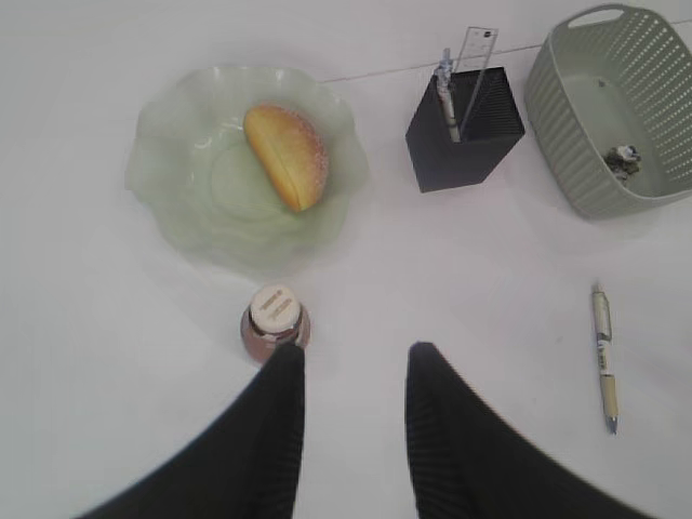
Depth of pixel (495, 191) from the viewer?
~57.6 cm
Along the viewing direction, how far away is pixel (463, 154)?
~48.6 cm
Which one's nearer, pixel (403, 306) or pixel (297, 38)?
pixel (403, 306)
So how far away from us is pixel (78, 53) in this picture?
~57.2 cm
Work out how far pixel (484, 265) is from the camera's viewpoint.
~54.7 cm
